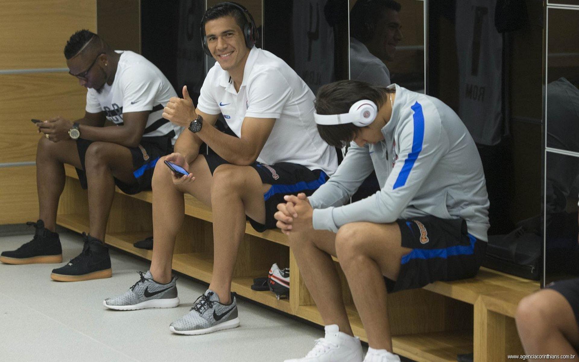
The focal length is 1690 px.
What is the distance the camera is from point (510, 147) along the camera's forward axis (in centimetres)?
483

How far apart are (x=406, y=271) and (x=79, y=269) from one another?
2946 millimetres

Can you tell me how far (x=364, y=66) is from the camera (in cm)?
589

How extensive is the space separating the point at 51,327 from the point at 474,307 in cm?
197

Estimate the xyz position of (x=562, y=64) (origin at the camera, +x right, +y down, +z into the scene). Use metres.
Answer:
(0.68, -0.29, 4.22)

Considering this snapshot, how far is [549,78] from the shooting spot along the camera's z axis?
4281 millimetres

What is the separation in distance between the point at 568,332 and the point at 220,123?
428cm

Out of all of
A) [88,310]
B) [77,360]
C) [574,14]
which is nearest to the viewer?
[574,14]

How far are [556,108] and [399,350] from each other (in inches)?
38.8

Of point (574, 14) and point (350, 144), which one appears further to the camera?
point (350, 144)

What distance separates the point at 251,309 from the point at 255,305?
9 cm

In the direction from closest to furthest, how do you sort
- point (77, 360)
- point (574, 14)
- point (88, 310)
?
point (574, 14) → point (77, 360) → point (88, 310)

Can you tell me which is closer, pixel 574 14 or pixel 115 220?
pixel 574 14

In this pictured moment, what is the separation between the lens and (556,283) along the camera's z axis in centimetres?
358

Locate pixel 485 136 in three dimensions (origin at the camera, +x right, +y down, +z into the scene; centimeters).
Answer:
(57, -13, 494)

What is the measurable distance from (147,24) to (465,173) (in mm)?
4640

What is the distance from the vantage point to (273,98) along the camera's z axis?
5840 millimetres

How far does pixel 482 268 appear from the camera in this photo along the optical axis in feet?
16.4

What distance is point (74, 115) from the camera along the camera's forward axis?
9359 mm

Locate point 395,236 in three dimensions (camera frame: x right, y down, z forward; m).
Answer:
(0.27, 0.14, 4.38)

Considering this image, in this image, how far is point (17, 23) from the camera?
29.6 feet

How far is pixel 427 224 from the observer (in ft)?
14.8

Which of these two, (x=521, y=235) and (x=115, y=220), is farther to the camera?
(x=115, y=220)
